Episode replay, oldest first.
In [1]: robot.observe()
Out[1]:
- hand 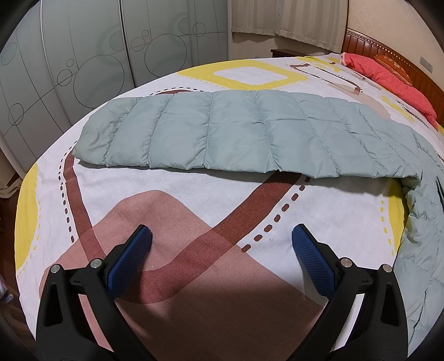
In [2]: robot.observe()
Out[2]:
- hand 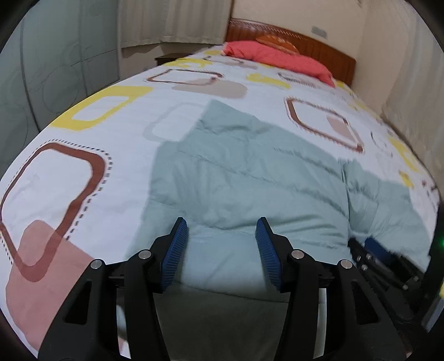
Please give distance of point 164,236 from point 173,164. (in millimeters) Approximately 96 mm
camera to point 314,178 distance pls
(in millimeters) Approximately 163 mm
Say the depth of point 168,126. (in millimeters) Approximately 268 mm
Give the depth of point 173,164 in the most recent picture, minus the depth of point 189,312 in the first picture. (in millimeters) 97 mm
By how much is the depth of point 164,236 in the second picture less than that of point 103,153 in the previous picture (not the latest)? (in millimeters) 52 mm
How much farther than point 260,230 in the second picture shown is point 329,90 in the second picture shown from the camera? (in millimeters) Approximately 706 mm
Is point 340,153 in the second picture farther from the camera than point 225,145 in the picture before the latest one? Yep
